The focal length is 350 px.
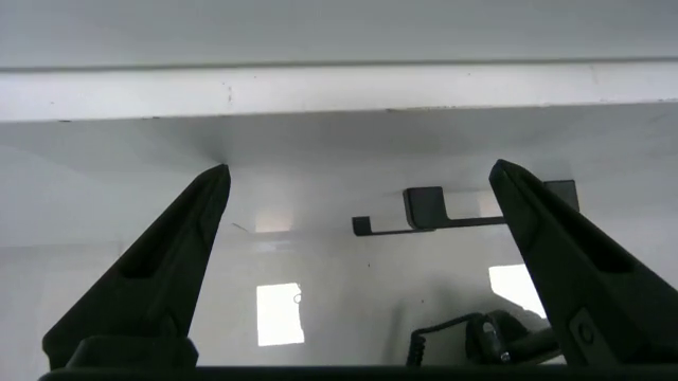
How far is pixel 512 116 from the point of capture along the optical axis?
0.097m

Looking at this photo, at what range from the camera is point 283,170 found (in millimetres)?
131

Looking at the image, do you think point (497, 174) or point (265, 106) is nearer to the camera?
point (265, 106)

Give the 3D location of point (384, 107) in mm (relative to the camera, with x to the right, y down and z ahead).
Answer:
(12, -23, 87)

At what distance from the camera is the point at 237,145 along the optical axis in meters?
0.103

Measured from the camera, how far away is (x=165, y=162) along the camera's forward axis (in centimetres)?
11.3

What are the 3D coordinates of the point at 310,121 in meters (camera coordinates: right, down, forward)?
(-0.006, -0.020, 0.091)

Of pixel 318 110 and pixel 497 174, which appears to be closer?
pixel 318 110

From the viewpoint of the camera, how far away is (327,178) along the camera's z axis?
5.65 inches

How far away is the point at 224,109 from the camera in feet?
0.277

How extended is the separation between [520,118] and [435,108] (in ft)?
0.095

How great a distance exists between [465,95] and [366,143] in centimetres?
3.2

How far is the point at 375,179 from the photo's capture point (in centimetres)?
14.9

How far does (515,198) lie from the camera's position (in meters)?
0.106

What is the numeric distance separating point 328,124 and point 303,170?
1.63 inches

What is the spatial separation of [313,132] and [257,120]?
16 millimetres

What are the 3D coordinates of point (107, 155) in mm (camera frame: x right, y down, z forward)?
(-69, -13, 104)

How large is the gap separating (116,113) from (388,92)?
67mm

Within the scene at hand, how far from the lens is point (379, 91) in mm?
89

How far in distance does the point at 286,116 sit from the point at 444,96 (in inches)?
1.66
